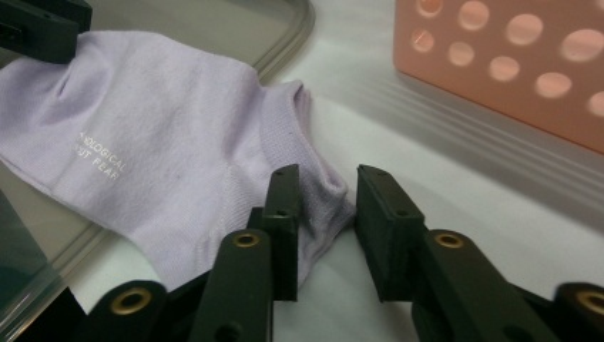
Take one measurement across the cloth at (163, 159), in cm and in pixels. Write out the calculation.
Actual span: about 8.1 cm
Edge pixels: (112, 228), (237, 62)
Span in the image = sqrt((237 - 112)^2 + (228 - 62)^2) = 208 px
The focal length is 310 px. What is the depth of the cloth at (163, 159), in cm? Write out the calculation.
Distance = focal length * actual span / span in the image = 310 * 8.1 / 208 = 12.1 cm
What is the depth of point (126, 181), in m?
0.119
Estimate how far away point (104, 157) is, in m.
0.122
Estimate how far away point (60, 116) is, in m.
0.144
